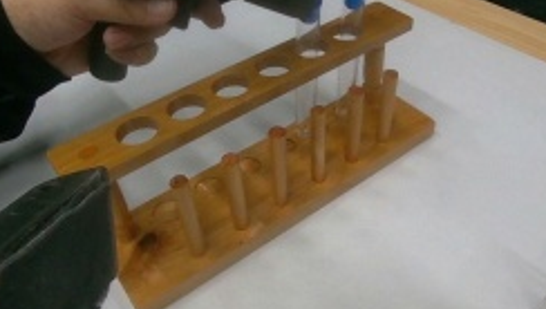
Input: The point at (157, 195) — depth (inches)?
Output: 13.4
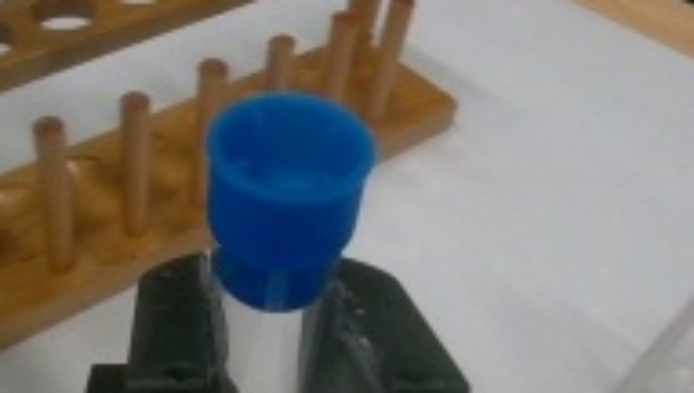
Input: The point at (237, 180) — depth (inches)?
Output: 2.4
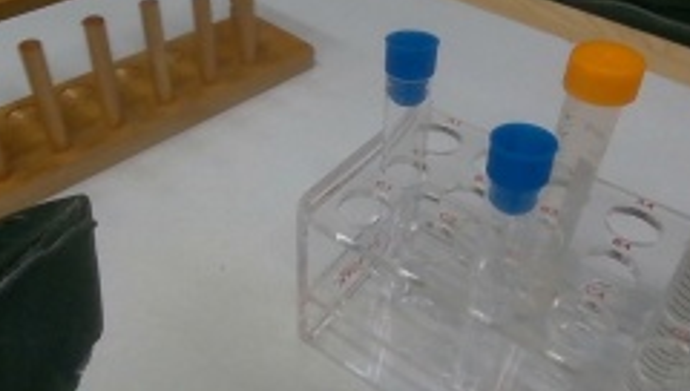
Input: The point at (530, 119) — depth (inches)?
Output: 14.4
